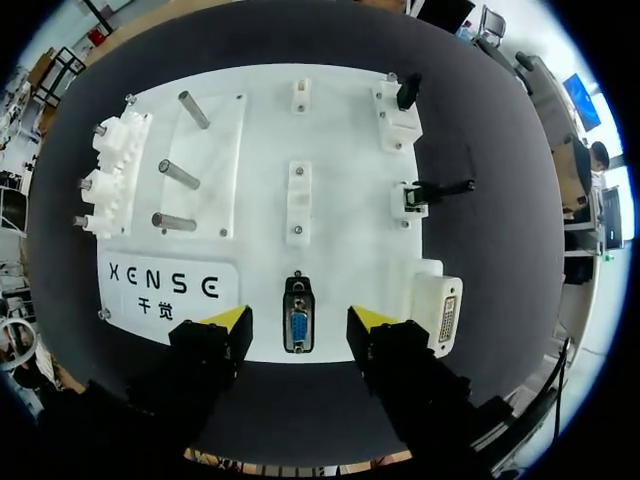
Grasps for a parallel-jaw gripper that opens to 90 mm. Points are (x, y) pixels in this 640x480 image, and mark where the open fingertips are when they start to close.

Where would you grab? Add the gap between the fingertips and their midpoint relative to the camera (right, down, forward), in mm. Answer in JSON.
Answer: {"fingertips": [[166, 134], [224, 90]], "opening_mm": 56, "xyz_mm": [-86, -93, 124]}

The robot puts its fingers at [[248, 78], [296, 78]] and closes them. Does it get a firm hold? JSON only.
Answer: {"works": false, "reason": "misses"}

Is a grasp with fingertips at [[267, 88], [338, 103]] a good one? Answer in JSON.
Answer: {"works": true}

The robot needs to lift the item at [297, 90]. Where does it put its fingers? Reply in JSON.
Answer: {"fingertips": [[281, 93], [323, 99]]}

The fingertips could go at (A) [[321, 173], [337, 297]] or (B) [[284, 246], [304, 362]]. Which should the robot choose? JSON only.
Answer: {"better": "B", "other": "misses"}

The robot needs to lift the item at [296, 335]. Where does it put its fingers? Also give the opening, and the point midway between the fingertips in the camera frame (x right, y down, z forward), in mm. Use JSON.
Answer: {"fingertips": [[266, 308], [327, 308]], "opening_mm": 38, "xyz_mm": [-7, 46, 123]}

